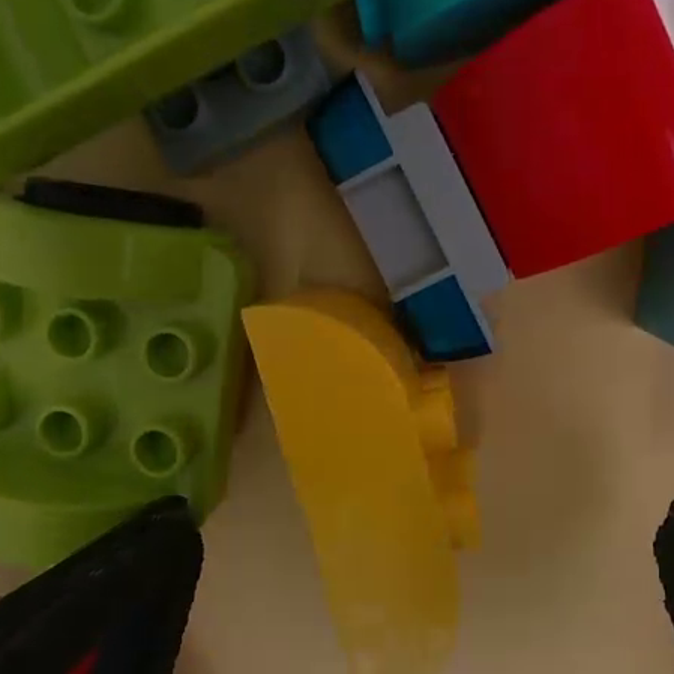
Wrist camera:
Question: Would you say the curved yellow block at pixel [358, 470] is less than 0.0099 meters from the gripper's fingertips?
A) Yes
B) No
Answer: B

